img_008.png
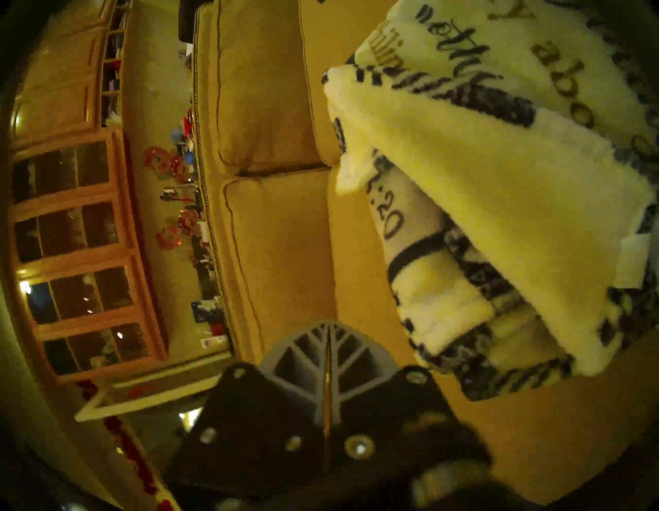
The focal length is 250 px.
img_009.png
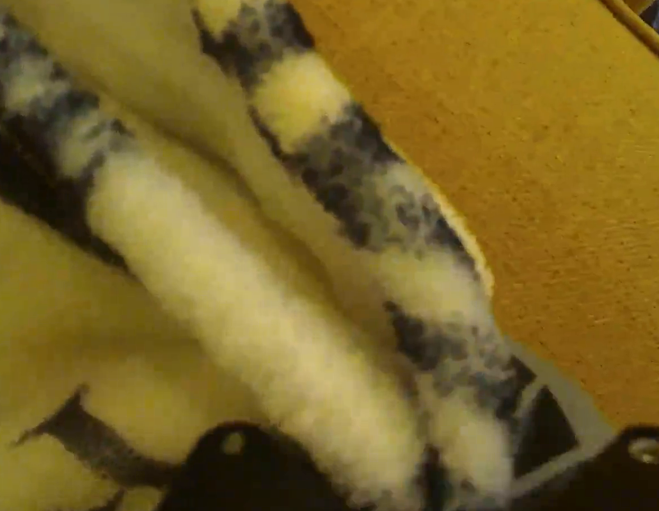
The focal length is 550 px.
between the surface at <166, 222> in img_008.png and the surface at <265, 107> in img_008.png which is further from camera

The surface at <166, 222> in img_008.png.

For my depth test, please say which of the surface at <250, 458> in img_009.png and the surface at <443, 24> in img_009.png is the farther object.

The surface at <443, 24> in img_009.png.

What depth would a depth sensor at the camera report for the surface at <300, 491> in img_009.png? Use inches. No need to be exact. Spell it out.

Three inches.

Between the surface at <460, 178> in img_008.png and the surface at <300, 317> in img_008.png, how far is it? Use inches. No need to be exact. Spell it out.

Twenty-five inches.

